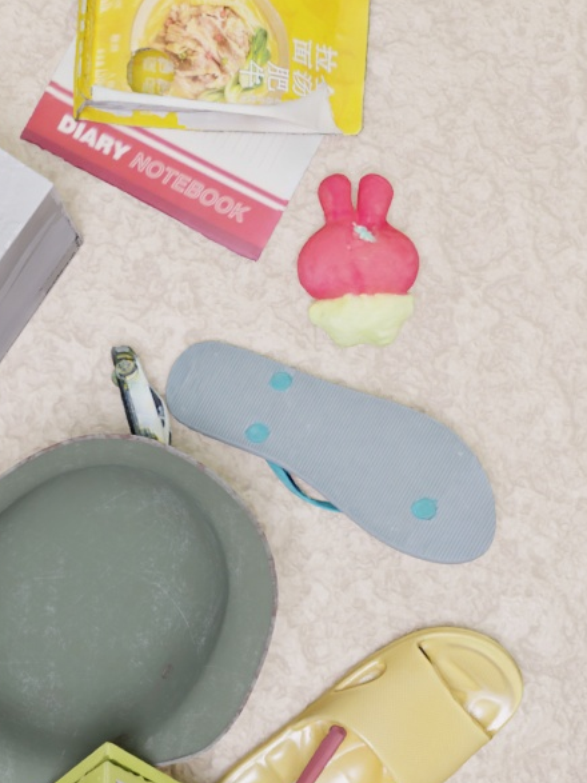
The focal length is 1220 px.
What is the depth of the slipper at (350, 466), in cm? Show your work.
Opposite edges: (180, 354), (494, 537)
Actual span across the view ≈ 27.4 cm
Apparent span = sqrt((494 - 180)^2 + (537 - 354)^2) = 363 px
Depth = focal length * actual span / apparent span = 1220 * 27.4 / 363 = 92.1 cm
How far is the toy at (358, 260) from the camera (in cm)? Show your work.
Opposite edges: (345, 175), (345, 347)
Actual span across the view ≈ 13.0 cm
Apparent span = 347 - 175 = 172 px
Depth = focal length * actual span / apparent span = 1220 * 13.0 / 172 = 92.2 cm
